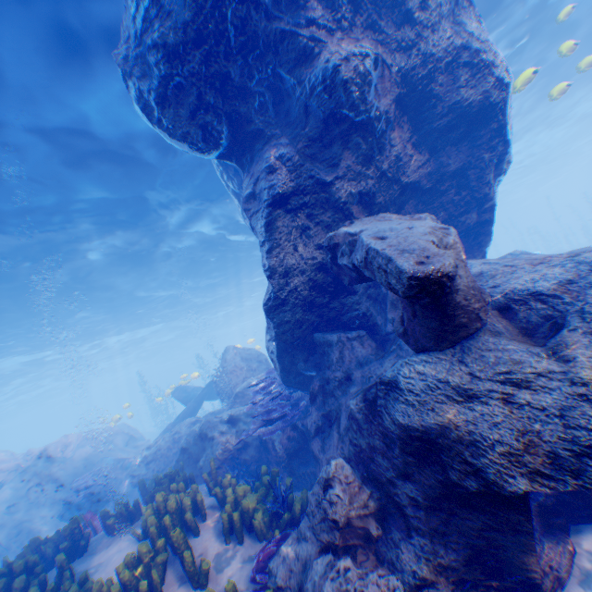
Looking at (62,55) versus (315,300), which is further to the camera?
(62,55)

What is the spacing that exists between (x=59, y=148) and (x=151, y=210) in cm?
510

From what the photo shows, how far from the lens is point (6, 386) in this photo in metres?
34.1

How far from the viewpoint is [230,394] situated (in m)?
13.5

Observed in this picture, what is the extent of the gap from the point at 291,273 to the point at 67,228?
42.6 ft

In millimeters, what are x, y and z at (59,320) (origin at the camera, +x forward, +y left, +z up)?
(22812, 18214, -1889)

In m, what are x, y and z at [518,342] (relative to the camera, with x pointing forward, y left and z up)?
(3.27, -2.46, -0.52)

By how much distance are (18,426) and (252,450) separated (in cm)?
9865

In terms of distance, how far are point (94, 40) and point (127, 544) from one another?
456 inches

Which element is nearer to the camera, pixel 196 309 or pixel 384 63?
pixel 384 63

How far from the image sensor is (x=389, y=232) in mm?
4125

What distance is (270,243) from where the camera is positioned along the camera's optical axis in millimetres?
6004

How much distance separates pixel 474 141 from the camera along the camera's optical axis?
6.43 m

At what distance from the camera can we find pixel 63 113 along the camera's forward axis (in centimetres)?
873

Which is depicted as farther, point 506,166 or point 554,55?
point 554,55

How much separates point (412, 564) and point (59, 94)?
41.4ft

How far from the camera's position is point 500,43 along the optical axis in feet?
45.3

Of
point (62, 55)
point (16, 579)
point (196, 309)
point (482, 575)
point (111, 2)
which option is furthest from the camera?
point (196, 309)

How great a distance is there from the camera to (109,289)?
21234mm

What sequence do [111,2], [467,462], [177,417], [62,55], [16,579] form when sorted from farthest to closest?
[177,417] > [62,55] > [111,2] > [16,579] > [467,462]

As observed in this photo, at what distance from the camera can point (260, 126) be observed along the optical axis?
609 centimetres

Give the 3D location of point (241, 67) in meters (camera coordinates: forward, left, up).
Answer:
(5.33, 0.97, 4.10)

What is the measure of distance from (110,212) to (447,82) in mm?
13918
